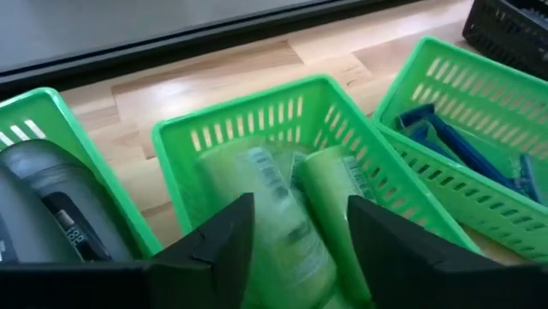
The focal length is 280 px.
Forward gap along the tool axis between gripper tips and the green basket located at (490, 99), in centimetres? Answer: 11.6
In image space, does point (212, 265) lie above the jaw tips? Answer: no
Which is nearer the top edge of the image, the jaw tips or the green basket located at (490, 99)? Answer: the green basket located at (490, 99)
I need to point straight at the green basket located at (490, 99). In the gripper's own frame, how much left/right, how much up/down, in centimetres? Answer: right 15.3 and up 2.5
